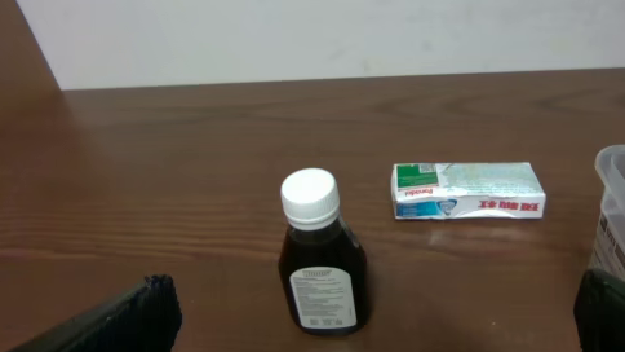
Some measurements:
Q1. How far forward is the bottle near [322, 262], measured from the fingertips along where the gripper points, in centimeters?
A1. Approximately 10.9 cm.

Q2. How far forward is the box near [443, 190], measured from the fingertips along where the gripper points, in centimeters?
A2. Approximately 21.4 cm.

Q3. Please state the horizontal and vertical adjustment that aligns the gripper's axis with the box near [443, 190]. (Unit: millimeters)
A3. To center the box near [443, 190] on the tool axis, the gripper moves 61 mm to the right and 108 mm down.

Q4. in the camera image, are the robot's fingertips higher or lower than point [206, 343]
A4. In the camera image, the robot's fingertips appear higher than point [206, 343].

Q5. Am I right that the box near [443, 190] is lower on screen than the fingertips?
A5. No.

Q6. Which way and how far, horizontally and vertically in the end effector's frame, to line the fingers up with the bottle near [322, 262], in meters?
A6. The alignment correction needed for the bottle near [322, 262] in the gripper frame is 0.025 m to the left and 0.089 m down.

